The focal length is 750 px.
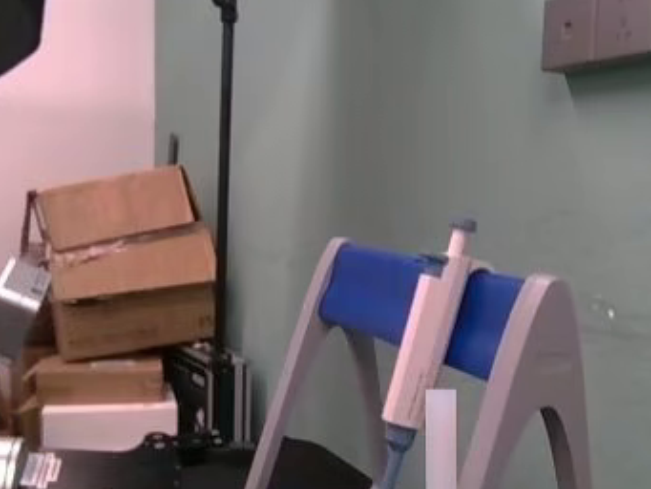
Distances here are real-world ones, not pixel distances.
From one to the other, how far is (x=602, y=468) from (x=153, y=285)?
4.239 ft

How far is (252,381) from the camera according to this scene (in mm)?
1878

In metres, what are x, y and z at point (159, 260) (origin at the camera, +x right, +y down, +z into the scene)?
(-0.408, 0.044, 1.916)

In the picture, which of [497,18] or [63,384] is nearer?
[497,18]

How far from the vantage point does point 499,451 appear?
439mm

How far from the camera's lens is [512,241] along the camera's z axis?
1.022 metres

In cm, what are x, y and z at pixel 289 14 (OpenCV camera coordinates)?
(-7.4, -49.5, 168.9)

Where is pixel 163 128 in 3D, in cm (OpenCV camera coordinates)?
(-55.2, -39.2, 269.5)

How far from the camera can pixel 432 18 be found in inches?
47.47

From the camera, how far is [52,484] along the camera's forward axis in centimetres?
47.0

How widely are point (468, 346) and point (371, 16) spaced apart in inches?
39.34

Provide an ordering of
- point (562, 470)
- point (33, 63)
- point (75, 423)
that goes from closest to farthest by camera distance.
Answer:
point (562, 470) < point (75, 423) < point (33, 63)

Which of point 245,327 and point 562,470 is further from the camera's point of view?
point 245,327

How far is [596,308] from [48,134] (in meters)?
2.232

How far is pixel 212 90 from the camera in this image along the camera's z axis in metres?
2.239

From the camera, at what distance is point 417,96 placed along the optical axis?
1241mm

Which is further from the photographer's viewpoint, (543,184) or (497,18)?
(497,18)

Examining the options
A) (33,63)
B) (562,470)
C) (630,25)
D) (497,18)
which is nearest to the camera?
(562,470)

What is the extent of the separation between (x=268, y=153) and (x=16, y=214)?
1.248 m

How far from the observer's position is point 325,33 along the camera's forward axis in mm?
1537

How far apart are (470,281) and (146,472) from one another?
25.1 cm

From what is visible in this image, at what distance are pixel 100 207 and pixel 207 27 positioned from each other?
67.6 cm

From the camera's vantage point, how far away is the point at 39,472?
47.7 cm
